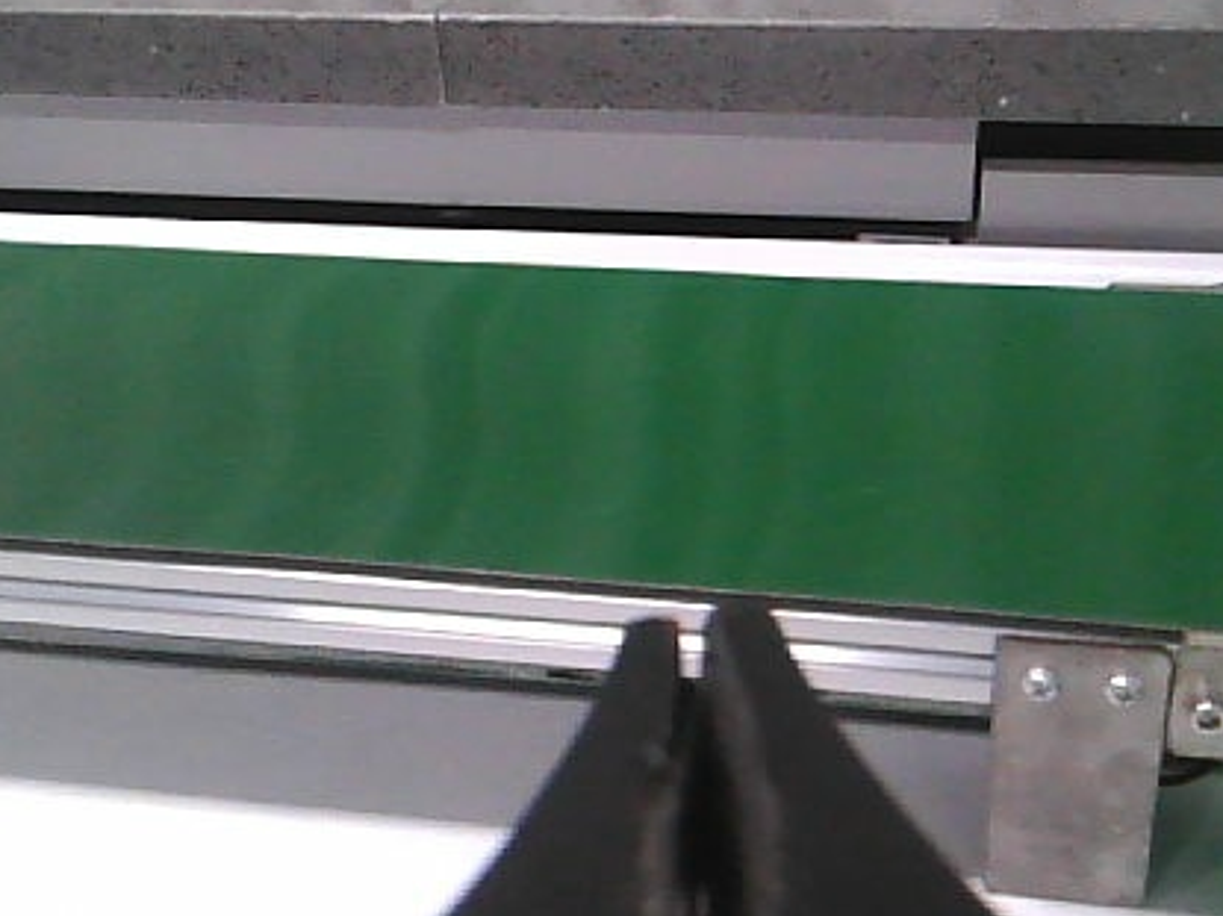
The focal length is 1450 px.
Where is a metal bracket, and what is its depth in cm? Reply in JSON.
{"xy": [1080, 708], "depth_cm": 29.3}
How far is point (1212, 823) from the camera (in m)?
0.337
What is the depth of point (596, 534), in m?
0.322
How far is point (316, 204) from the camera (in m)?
0.654
